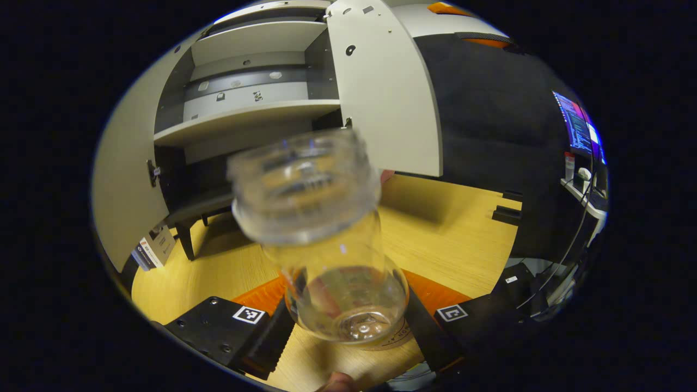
**Question:** From where the camera is, is the light wooden tabletop near <452, 239> the more distant one compared to the point at <416, 102>? Write 1 for yes and 0 for no.
**Answer:** 1

**Question:** From where the camera is, is the cabinet near <244, 109> the more distant one compared to the point at <447, 91>? Write 1 for yes and 0 for no.
**Answer:** 0

**Question:** From where the camera is, is the point at <478, 222> the more distant one compared to the point at <481, 124>? Write 1 for yes and 0 for no.
**Answer:** 0

